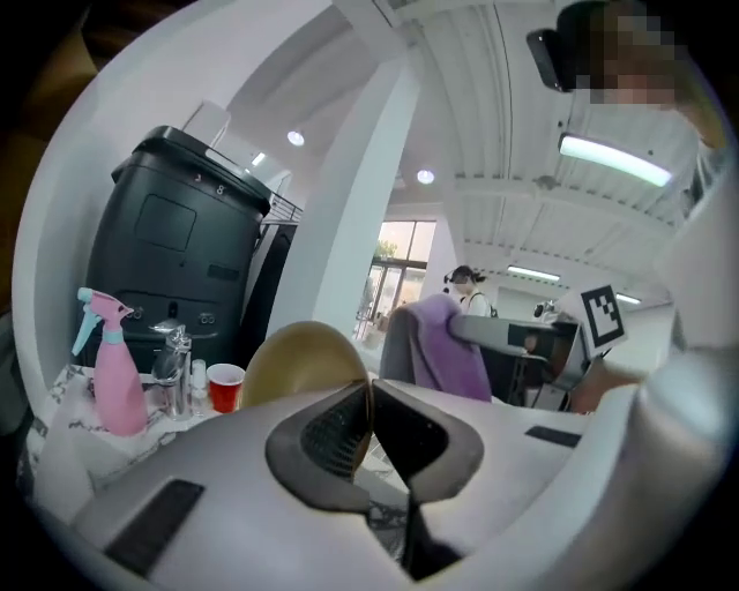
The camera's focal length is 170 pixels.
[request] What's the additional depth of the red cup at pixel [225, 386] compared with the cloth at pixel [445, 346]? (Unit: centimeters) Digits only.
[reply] 6.8
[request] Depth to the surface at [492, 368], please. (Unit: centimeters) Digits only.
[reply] 17.7
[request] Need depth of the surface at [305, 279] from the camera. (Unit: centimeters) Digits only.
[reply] 51.2
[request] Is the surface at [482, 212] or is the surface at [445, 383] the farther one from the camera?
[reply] surface at [482, 212]
